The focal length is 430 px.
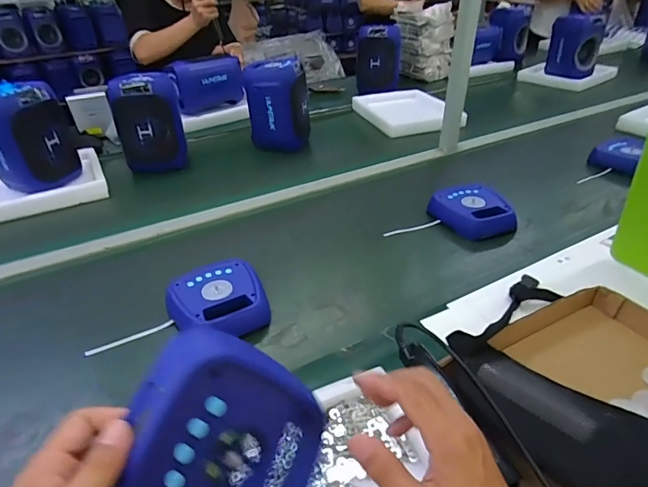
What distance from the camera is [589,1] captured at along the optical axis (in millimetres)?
1947

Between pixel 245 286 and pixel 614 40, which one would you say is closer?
pixel 245 286

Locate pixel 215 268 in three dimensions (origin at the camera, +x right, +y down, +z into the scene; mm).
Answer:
(-200, 47, 799)

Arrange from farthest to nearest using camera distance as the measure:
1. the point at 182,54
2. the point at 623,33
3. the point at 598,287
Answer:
the point at 623,33, the point at 182,54, the point at 598,287

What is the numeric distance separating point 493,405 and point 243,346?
33.6 centimetres

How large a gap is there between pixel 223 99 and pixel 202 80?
0.097 meters

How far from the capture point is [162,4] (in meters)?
1.555

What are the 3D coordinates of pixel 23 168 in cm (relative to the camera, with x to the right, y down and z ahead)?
(-72.8, -18.2, 105.3)

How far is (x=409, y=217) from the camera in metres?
1.354

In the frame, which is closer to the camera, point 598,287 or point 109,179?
point 598,287

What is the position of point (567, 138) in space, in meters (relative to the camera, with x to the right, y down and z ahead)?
(0.761, -0.328, 1.359)

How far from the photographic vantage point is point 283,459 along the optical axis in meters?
0.367

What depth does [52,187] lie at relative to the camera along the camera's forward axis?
3.590 feet

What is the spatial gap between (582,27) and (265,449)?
6.193 feet

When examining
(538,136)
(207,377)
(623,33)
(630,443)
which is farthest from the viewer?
(623,33)

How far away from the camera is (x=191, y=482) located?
319 millimetres

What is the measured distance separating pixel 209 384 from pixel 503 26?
2.081m

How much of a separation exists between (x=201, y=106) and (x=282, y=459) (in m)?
1.367

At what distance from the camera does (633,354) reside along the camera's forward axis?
0.684 meters

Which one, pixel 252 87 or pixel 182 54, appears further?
pixel 182 54

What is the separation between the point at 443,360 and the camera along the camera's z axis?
595 millimetres

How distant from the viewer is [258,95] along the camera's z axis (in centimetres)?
124.3

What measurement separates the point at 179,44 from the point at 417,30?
3.015 feet
